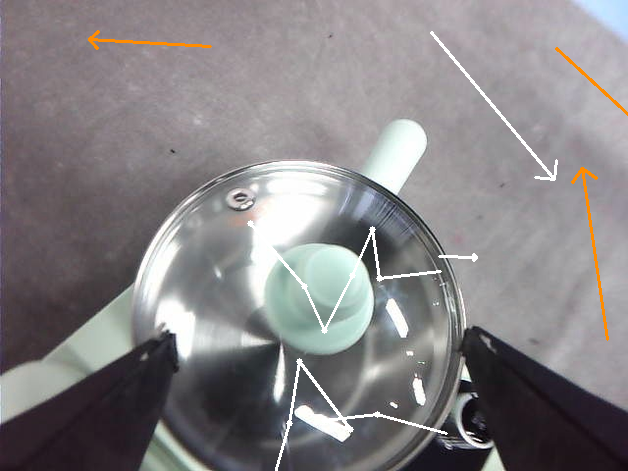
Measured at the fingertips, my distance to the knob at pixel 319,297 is 4.8 centimetres.
